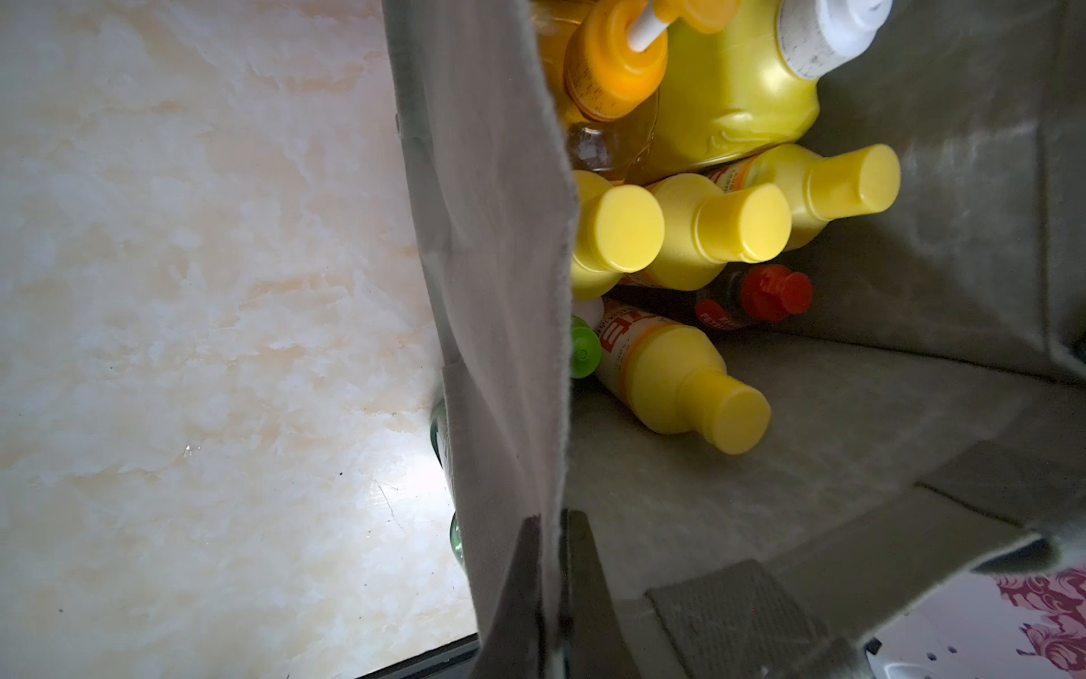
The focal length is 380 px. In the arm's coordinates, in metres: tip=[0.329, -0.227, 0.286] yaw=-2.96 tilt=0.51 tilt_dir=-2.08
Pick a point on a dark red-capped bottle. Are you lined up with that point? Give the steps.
Dark red-capped bottle: pixel (763, 293)
Spot straight below the gripper: (448, 361)
Gap right in the image ≈ 0.154 m
Gap up in the image ≈ 0.057 m
Image right, in the arm's axes = (cos(yaw), sin(yaw)) = (cos(-2.96), sin(-2.96)) = (-0.984, -0.181)
Image up, in the arm's axes = (-sin(yaw), cos(yaw)) = (0.181, -0.984)
Move = gap right · image right + gap up · image up = 0.154 · (-0.984, -0.181) + 0.057 · (0.181, -0.984) = (-0.141, -0.084) m
Goal = tip + move = (0.329, -0.227) + (-0.141, -0.084) = (0.188, -0.311) m
Length of the move = √((-0.141)² + (-0.084)²) = 0.164 m
Lined up (within 0.02 m)? 0.164 ≥ 0.02, so no
